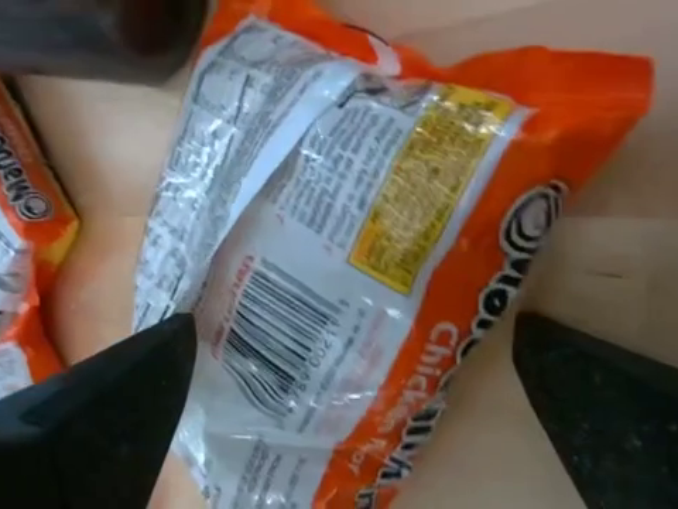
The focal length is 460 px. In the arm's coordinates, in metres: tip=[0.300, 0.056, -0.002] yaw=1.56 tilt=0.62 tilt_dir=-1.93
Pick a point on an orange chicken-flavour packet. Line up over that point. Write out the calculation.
Orange chicken-flavour packet: at (363, 241)
Where the gripper would land: (367, 330)
Offset right in the picture ≈ 0.007 m
Offset up in the picture ≈ 0.023 m
Picture right, in the arm's axes = (cos(yaw), sin(yaw)) = (cos(1.56), sin(1.56)) = (0.011, 1.000)
Picture up, in the arm's axes = (-sin(yaw), cos(yaw)) = (-1.000, 0.011)
Move = offset right · picture right + offset up · picture up = 0.007 · (0.011, 1.000) + 0.023 · (-1.000, 0.011) = (-0.023, 0.007) m
New position = tip + move = (0.300, 0.056) + (-0.023, 0.007) = (0.277, 0.063) m
Distance to move = √((-0.023)² + 0.007²) = 0.024 m
Lined up before moving (within 0.02 m)? 0.024 ≥ 0.02, so no
